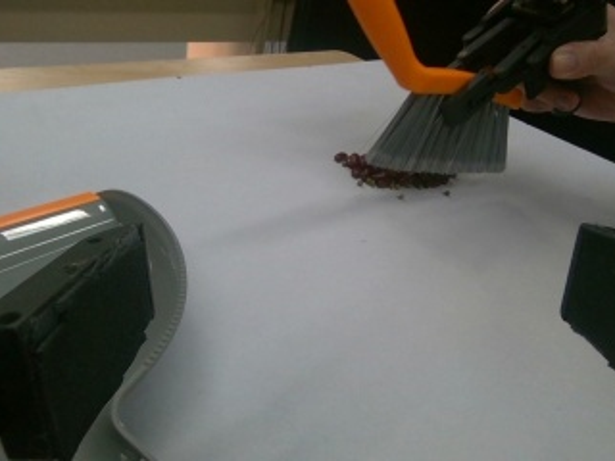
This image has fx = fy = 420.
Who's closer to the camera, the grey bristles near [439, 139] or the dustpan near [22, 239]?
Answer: the dustpan
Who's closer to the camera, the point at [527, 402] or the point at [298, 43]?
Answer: the point at [527, 402]
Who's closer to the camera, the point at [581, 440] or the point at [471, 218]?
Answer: the point at [581, 440]
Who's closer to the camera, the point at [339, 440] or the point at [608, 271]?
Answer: the point at [608, 271]
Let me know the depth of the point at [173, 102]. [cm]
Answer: 38.4 centimeters
